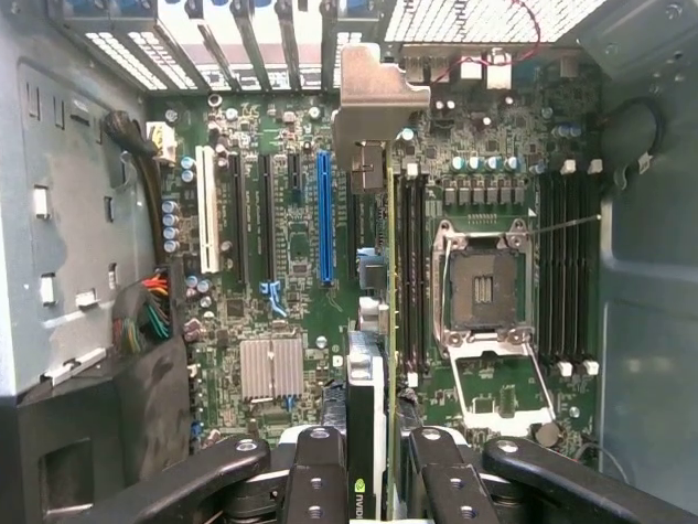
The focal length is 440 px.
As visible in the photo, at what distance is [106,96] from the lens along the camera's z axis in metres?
0.247

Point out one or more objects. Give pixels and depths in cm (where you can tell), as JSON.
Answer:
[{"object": "motherboard", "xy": [293, 296], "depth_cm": 31.4}, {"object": "bracket", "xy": [364, 97]}, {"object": "gpu", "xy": [366, 407], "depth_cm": 12.5}]

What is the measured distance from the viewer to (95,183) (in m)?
0.233

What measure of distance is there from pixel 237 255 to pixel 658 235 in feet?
0.915

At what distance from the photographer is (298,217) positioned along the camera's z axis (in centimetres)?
31.3

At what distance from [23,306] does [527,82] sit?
0.333m

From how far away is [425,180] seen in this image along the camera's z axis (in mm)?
310

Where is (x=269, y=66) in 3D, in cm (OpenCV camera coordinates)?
(-4.8, -11.7, 26.1)

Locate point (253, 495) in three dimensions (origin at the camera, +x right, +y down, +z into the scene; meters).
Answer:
(-0.020, 0.050, 0.091)

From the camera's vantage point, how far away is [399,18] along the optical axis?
24.4 centimetres

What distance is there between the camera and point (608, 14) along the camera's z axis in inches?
9.40

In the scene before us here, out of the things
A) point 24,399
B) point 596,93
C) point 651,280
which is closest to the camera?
point 24,399

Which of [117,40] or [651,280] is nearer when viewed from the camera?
[117,40]

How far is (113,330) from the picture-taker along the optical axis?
24.2 cm

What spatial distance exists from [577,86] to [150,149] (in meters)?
0.300

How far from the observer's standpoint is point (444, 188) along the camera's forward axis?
31.6cm

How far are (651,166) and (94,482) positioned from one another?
35.9cm

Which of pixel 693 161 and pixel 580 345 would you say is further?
pixel 580 345
